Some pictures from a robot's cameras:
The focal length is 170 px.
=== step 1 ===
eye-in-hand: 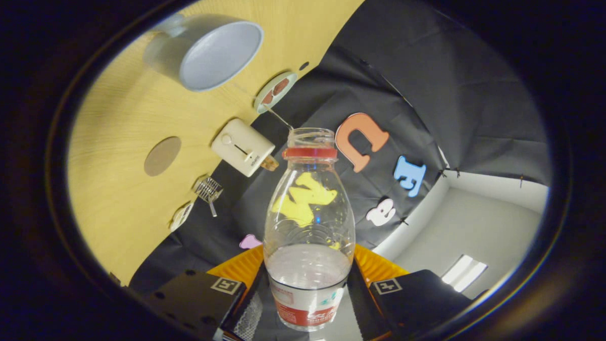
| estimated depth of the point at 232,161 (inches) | 16.5 |
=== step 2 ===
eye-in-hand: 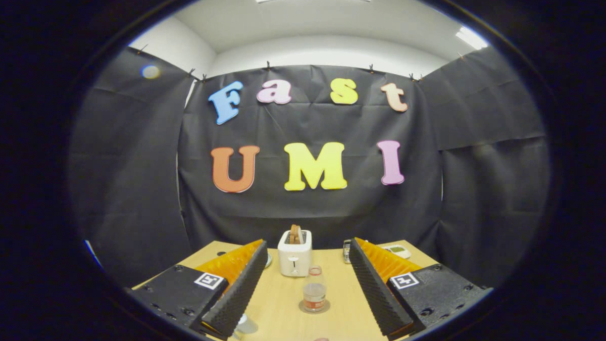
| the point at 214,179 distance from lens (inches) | 34.7 |
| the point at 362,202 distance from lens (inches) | 32.5 |
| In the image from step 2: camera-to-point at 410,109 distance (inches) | 35.7 |
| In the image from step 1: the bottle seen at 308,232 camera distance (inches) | 3.3 |
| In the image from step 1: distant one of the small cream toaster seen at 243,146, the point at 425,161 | point at 425,161 |
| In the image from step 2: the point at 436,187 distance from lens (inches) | 32.2 |
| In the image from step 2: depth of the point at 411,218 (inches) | 31.9 |
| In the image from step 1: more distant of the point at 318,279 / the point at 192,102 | point at 192,102 |
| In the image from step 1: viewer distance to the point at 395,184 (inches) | 40.1 |
